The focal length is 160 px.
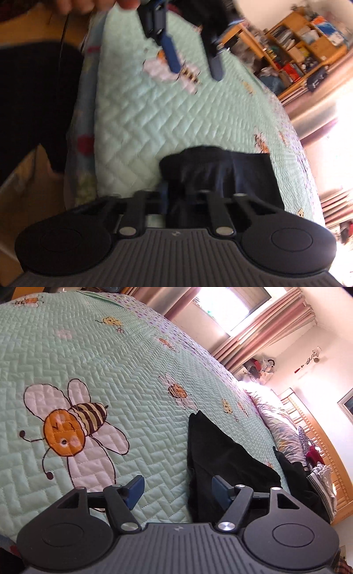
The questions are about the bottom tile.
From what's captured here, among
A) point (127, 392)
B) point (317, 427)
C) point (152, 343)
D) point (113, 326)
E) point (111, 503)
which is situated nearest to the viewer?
point (111, 503)

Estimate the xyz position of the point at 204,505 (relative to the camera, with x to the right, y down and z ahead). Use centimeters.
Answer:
(4.1, 10.3, 24.1)

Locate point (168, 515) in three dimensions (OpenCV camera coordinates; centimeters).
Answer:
(-1.4, 10.2, 20.6)

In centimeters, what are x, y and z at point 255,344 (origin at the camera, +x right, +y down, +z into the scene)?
(126.8, -156.3, 218.8)

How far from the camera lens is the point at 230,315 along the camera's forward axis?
2290mm

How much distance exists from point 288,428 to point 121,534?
1.49 meters

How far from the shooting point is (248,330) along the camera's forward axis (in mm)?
2049

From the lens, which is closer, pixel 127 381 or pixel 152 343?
pixel 127 381

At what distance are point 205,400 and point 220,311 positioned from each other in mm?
2827

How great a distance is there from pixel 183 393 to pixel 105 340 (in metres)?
0.27

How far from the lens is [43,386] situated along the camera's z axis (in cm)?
16.8

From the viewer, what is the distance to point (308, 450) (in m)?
0.99

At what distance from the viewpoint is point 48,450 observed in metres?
0.14

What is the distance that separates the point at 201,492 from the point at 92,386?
0.826 feet

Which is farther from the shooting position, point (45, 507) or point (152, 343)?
point (152, 343)

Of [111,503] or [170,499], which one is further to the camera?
[170,499]

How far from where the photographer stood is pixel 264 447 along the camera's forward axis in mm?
839

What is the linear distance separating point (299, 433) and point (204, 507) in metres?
1.35

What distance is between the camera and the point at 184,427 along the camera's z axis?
0.36 m

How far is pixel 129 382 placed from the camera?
31.9 cm

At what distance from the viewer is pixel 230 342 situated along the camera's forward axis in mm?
2230

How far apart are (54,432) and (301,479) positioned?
1099 mm

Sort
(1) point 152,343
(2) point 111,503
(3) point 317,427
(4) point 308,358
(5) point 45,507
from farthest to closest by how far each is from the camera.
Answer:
(4) point 308,358 → (3) point 317,427 → (1) point 152,343 → (5) point 45,507 → (2) point 111,503
